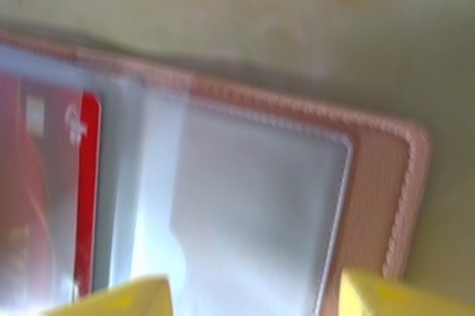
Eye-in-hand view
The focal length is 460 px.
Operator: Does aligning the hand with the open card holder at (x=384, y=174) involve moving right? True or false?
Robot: True
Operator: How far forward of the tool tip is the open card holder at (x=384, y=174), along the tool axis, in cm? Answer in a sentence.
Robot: The open card holder at (x=384, y=174) lies ahead of the gripper tips, along the gripper axis, by 2cm.
